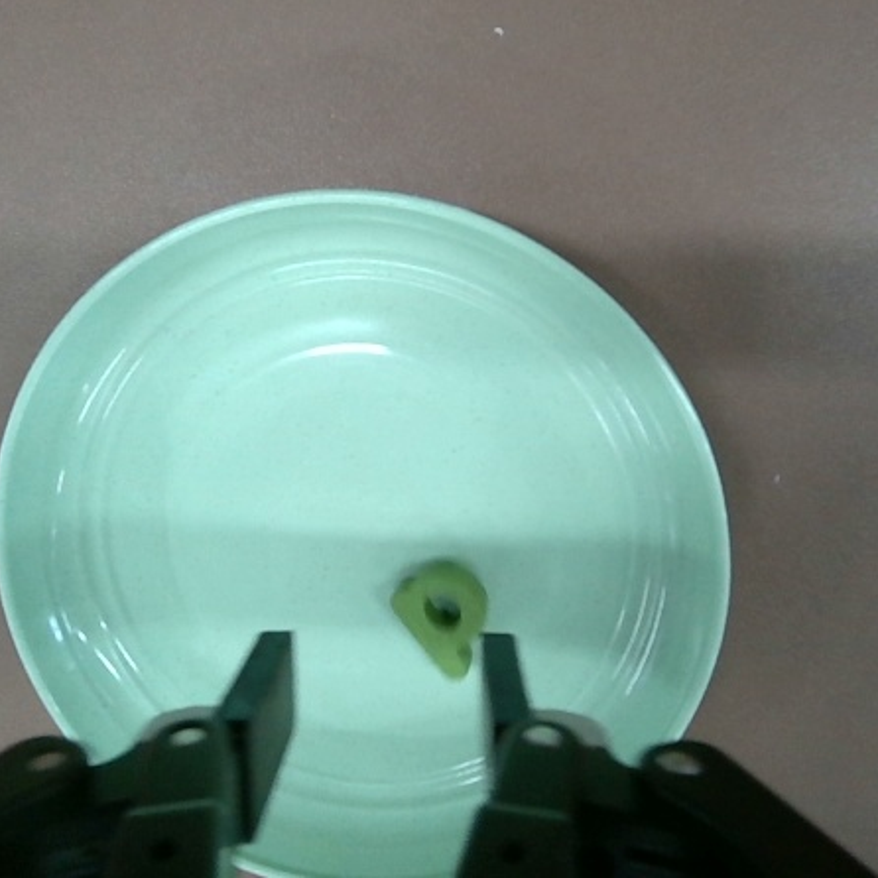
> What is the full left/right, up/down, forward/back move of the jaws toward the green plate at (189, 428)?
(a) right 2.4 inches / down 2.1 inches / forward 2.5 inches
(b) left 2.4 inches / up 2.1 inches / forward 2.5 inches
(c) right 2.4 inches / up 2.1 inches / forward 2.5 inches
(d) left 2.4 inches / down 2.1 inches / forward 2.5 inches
b
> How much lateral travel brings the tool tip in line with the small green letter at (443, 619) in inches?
right 0.5 inches
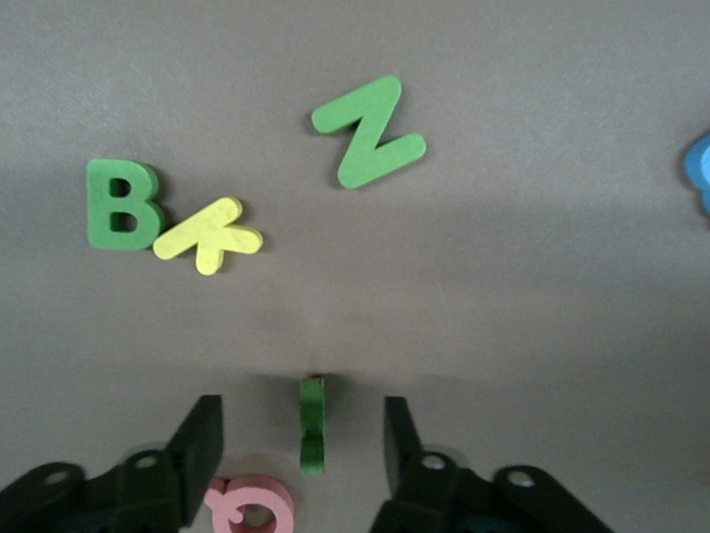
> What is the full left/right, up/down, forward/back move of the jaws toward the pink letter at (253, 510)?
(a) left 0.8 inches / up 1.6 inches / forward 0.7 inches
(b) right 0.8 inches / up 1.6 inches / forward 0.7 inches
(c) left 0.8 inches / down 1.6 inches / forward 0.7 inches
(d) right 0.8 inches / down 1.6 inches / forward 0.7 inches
c
